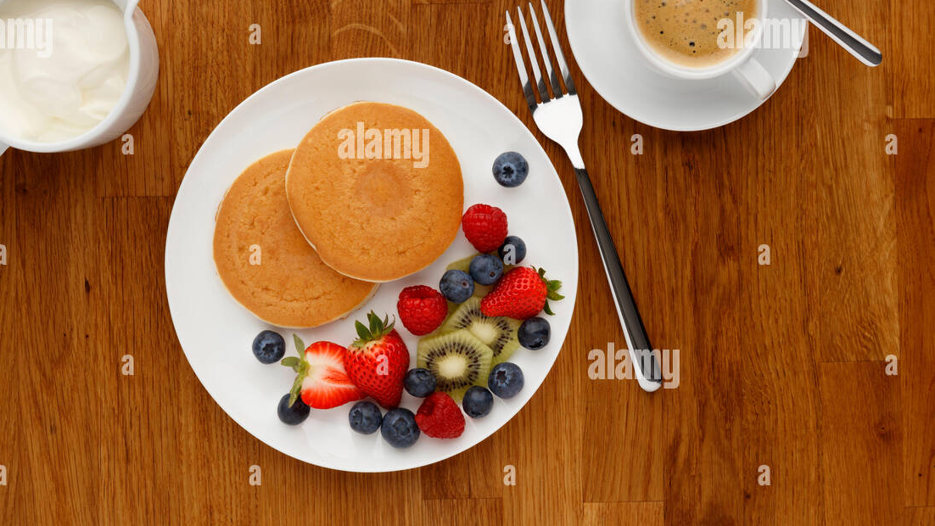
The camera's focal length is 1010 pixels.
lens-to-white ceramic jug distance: 46.8 cm
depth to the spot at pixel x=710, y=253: 52.3 cm
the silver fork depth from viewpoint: 51.0 cm
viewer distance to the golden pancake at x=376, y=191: 49.0 cm
